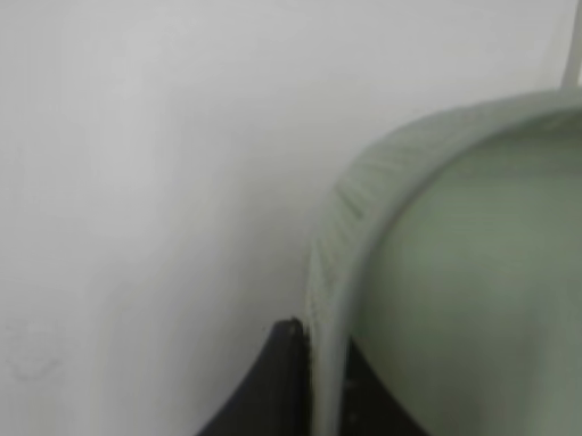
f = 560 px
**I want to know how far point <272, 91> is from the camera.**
20 centimetres

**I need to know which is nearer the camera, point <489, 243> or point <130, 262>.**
Point <489, 243>

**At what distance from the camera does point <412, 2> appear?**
21 centimetres

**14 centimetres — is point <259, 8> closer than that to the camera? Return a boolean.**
False

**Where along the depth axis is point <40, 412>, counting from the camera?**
21 centimetres

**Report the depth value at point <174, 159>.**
20 centimetres

